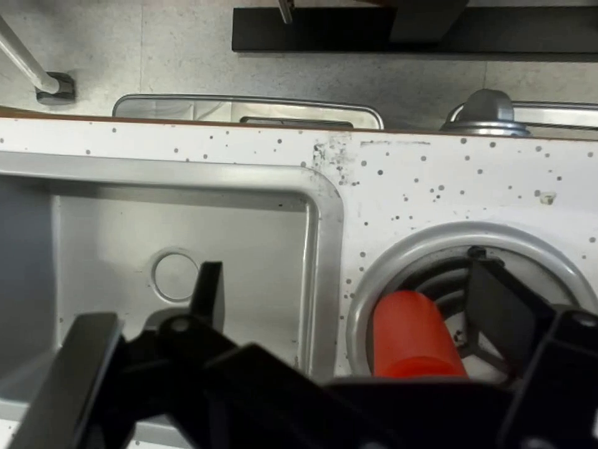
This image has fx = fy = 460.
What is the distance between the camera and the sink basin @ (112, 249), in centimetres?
36.1
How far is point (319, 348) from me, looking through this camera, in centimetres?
27.3
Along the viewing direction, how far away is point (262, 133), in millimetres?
265
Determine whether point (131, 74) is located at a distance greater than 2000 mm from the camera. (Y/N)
N
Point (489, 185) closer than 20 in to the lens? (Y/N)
Y
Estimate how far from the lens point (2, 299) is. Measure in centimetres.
33.6
